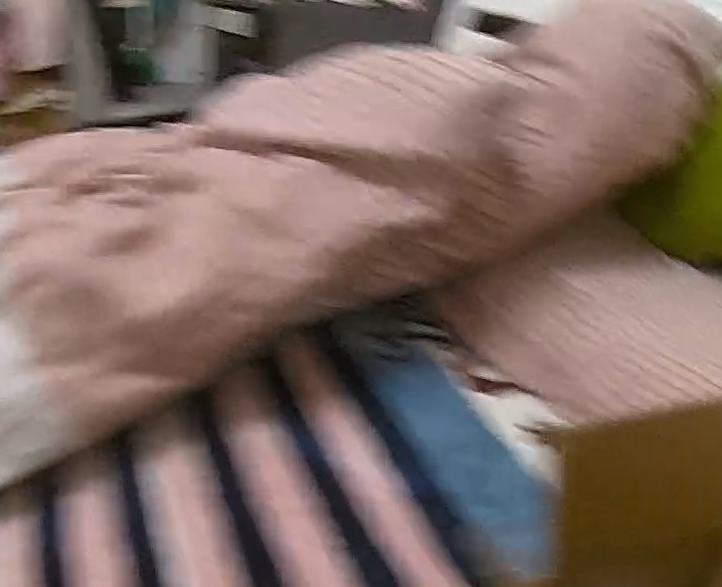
Input: Quick one: depth of point (347, 246)?
Output: 45.5 cm.
Input: Which has the lower depth value, point (54, 266) or point (643, 160)?
Output: Point (54, 266).
Input: Which is the more faraway one, point (110, 90) or point (342, 51)?
Output: Point (110, 90).
Input: Please report the distance between the lens and point (312, 180).
Output: 47.1 cm.
Input: What's the z-distance of point (183, 552) from the camera?
Output: 36.0 cm.
Input: Distance, point (347, 246) to point (54, 266)?
Output: 21.9 cm.
